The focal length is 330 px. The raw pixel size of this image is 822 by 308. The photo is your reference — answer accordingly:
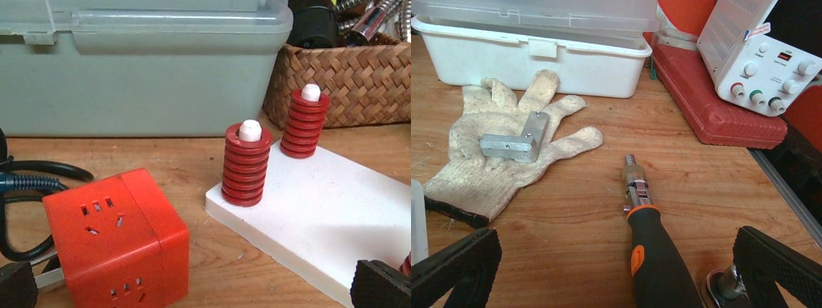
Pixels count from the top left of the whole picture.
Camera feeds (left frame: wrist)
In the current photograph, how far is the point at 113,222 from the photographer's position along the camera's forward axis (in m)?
0.158

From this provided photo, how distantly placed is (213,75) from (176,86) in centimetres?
3.2

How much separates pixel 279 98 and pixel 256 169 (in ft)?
0.466

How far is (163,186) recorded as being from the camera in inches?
10.64

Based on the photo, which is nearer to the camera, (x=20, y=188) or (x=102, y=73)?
(x=20, y=188)

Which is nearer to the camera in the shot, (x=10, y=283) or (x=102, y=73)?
(x=10, y=283)

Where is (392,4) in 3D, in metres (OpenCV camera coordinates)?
(0.189, -0.151, 0.342)

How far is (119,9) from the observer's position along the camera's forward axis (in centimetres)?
24.5

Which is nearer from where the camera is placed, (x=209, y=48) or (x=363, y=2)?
(x=209, y=48)

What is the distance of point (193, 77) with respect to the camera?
0.276m

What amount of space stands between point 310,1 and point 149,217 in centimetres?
26.5

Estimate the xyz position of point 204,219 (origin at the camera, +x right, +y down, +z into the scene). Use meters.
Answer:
(-0.001, 0.048, 0.243)

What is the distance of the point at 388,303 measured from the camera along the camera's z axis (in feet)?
0.257

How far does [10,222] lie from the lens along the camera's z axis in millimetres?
230

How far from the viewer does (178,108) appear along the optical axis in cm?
29.6

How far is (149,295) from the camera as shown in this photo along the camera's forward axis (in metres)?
0.169

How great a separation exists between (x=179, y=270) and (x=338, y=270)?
0.094m
